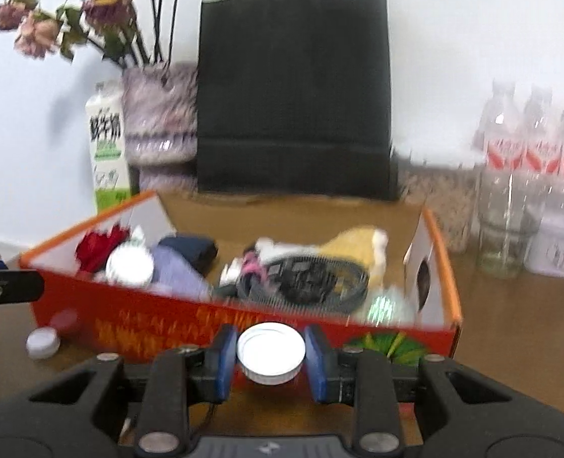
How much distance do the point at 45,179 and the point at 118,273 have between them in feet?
2.224

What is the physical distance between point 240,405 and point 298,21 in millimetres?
412

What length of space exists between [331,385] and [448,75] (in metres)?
0.502

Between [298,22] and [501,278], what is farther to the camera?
[298,22]

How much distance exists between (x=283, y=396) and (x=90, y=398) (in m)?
0.177

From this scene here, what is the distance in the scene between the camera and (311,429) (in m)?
0.195

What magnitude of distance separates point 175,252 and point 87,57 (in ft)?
1.771

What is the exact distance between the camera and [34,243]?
33.93 inches

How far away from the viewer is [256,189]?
486 millimetres

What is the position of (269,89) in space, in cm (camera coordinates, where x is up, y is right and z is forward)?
(17.3, -1.4, 44.3)

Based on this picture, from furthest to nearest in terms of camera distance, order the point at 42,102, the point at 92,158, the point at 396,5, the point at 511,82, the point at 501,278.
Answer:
the point at 42,102
the point at 92,158
the point at 396,5
the point at 511,82
the point at 501,278

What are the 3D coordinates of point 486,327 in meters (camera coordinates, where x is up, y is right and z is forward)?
(-0.083, 0.178, 0.284)

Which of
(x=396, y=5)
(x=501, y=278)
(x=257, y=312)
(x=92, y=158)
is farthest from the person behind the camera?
(x=92, y=158)

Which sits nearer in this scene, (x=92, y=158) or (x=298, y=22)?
(x=298, y=22)

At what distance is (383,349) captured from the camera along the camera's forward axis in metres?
0.185

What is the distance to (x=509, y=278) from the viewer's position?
1.199 feet

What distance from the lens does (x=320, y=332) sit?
0.399 ft

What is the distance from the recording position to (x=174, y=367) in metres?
0.083

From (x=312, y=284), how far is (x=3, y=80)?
992 millimetres

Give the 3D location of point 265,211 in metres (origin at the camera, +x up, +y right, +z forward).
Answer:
(0.020, -0.018, 0.424)

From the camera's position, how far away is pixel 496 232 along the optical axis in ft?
1.250

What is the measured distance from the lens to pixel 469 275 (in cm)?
37.6
